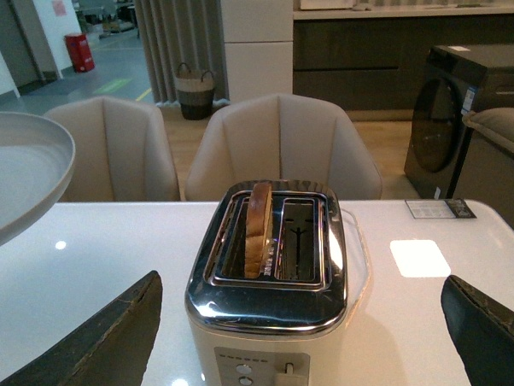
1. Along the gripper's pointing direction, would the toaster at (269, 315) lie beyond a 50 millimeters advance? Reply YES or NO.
YES
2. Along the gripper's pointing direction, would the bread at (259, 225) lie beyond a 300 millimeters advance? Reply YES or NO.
NO
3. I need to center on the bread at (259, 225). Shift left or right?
left
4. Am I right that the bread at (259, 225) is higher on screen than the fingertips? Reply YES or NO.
YES
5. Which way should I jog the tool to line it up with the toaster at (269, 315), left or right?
left
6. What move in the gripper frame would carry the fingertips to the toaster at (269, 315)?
left: 12 millimeters; down: 149 millimeters; forward: 125 millimeters
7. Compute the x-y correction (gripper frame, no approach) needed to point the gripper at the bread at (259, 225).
left: 23 millimeters; down: 118 millimeters
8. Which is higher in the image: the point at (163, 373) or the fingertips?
the fingertips
